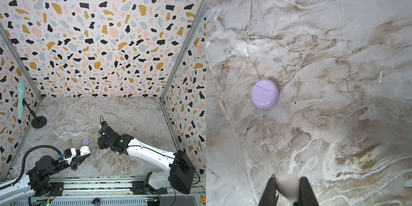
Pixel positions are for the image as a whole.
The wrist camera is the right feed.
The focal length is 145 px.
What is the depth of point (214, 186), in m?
0.268
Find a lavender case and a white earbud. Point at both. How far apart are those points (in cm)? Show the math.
Lavender case: at (264, 94), depth ≈ 24.7 cm
White earbud: at (286, 186), depth ≈ 8.4 cm
Gap across the image ≈ 7.1 cm
Depth gap = 24.7 - 8.4 = 16.3 cm
Total distance = √(gap across the image² + depth gap²) = √(7.1² + 16.3²) = 17.8 cm
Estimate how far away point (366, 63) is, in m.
0.226
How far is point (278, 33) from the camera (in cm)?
28.3
